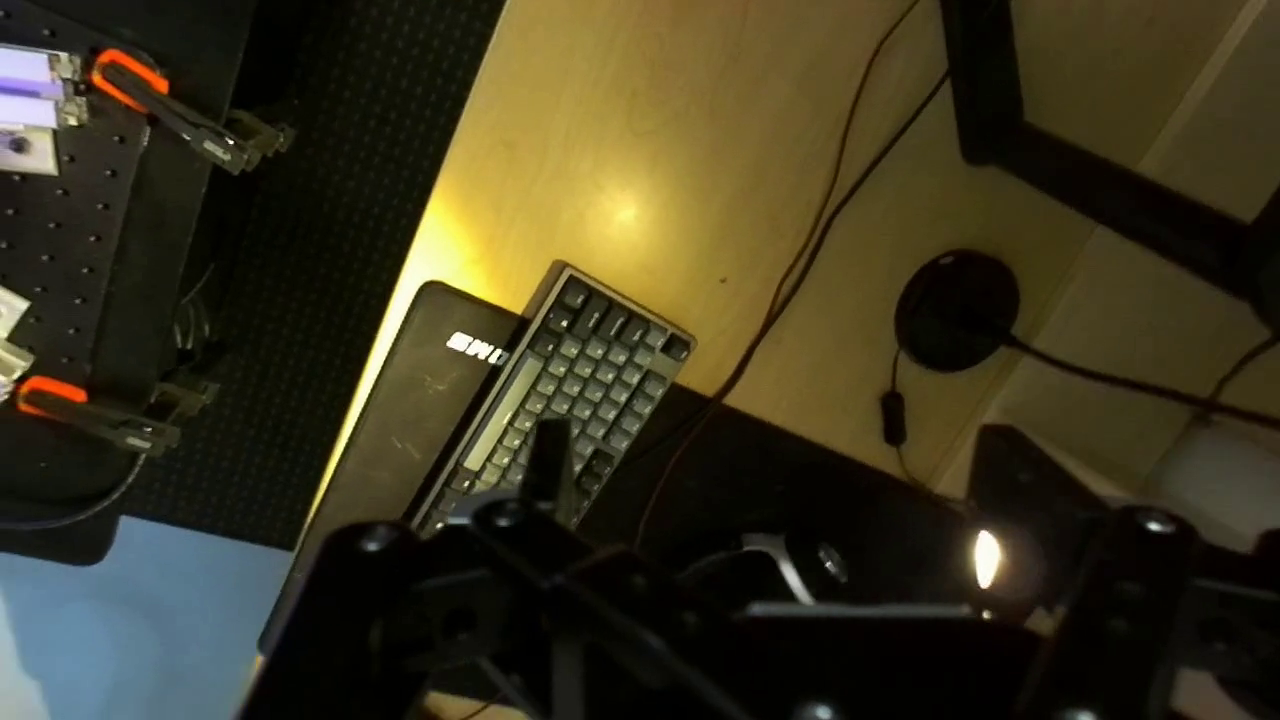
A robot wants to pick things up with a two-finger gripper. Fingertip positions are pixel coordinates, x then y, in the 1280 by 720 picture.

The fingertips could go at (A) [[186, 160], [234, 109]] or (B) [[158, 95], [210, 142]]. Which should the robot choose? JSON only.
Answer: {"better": "A", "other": "too_narrow"}

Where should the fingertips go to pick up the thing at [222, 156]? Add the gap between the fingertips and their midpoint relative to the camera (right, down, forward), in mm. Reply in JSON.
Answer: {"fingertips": [[169, 143], [200, 95]], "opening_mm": 42, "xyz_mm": [-326, -175, 526]}

